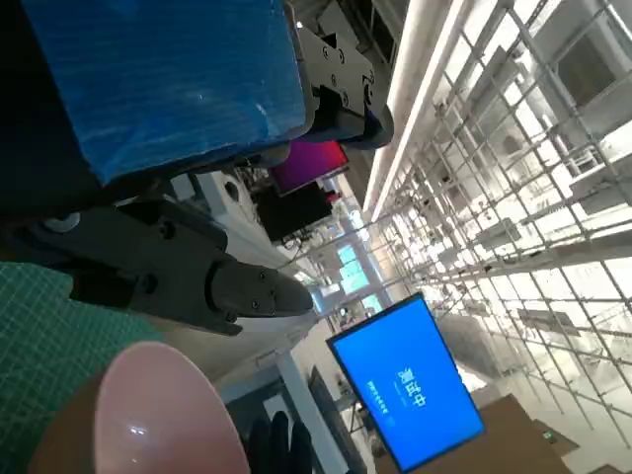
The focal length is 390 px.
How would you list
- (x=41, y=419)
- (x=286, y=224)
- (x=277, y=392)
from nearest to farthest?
(x=41, y=419), (x=277, y=392), (x=286, y=224)

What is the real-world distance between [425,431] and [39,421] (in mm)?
1154

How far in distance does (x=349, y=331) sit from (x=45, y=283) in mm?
936

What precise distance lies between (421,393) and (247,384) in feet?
1.755

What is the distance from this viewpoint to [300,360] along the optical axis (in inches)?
45.96

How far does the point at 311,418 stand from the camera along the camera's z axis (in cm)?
105.6

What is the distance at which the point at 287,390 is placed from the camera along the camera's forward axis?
1.105 meters

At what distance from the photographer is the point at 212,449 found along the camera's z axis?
1.164 feet

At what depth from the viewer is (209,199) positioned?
1327 mm

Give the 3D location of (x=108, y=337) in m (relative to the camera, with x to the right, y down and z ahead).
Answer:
(-0.224, 0.106, 0.416)

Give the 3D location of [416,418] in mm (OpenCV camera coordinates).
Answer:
(314, 553, 1192)

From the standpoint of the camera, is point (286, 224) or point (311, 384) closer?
point (311, 384)

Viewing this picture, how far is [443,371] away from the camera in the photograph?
120.6 cm

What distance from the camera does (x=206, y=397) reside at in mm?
363

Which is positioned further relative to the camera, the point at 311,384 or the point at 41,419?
the point at 311,384

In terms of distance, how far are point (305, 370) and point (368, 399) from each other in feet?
0.705

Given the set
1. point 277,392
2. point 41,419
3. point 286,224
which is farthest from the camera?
point 286,224

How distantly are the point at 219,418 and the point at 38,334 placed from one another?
0.173 meters

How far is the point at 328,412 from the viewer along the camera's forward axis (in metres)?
1.149

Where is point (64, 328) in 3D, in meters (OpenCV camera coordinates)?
(-0.233, 0.083, 0.357)

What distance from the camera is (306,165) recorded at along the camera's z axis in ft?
6.247

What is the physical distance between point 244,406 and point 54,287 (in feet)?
2.925
